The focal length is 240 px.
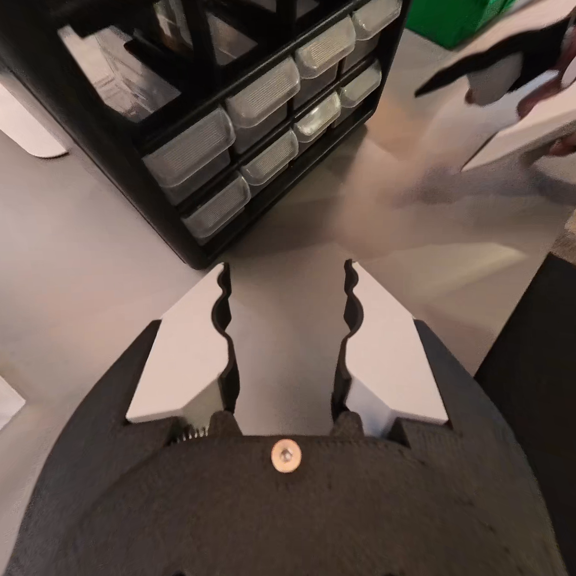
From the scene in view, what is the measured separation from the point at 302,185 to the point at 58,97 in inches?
7.82

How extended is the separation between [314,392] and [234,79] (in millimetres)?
206

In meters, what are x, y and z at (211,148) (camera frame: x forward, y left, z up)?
(0.135, 0.043, 0.078)

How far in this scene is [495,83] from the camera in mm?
212

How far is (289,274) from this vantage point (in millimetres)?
217

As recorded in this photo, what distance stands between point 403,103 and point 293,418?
0.366 m

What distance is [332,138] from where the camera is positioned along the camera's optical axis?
247 mm

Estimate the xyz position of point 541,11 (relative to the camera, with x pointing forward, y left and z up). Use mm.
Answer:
(173, -181, 198)

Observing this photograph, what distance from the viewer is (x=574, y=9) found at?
162mm

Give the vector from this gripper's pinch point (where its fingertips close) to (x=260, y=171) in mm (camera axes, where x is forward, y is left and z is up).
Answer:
(34, 21, 74)

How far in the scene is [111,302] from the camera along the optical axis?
205 mm

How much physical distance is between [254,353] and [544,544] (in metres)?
0.167

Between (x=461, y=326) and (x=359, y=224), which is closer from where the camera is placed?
(x=461, y=326)

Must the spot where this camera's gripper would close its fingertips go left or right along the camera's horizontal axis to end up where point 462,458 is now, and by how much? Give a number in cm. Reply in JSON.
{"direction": "right", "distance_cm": 3.7}

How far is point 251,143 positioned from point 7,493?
287mm

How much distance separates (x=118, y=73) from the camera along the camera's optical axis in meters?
0.187

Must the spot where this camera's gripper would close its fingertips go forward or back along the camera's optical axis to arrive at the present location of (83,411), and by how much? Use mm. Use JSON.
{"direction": "back", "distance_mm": 91}

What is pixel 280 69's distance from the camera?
0.483 ft

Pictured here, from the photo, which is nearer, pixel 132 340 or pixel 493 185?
pixel 132 340

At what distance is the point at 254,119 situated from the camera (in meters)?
0.145

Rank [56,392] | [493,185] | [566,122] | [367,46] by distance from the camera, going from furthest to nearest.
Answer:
1. [493,185]
2. [367,46]
3. [56,392]
4. [566,122]

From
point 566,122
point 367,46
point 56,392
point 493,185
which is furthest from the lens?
point 493,185

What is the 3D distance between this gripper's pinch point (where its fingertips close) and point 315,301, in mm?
67

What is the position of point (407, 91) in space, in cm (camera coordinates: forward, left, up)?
(30.0, -14.8, 24.4)

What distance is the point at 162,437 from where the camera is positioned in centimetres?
5.6

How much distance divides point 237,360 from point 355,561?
16.2 cm

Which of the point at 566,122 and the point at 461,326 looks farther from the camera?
the point at 461,326
